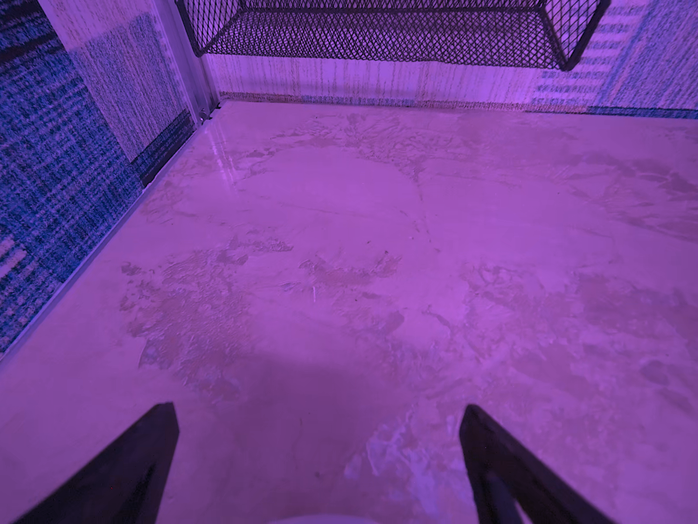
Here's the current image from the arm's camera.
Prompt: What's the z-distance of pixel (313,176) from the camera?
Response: Looking through the camera, pixel (313,176) is about 287 millimeters away.

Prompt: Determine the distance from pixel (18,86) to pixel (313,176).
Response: The estimated distance from pixel (313,176) to pixel (18,86) is 251 millimeters.

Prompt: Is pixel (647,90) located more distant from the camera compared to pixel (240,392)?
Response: Yes

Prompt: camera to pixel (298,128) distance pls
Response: The camera is separated from pixel (298,128) by 343 millimeters.

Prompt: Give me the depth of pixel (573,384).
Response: The estimated depth of pixel (573,384) from the camera is 178 millimeters.

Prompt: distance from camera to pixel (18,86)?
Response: The camera's distance to pixel (18,86) comes out to 204 millimeters.

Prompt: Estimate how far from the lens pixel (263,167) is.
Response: Looking through the camera, pixel (263,167) is about 297 millimeters away.

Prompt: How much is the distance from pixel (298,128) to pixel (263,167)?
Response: distance from pixel (298,128) to pixel (263,167) is roughly 78 millimeters

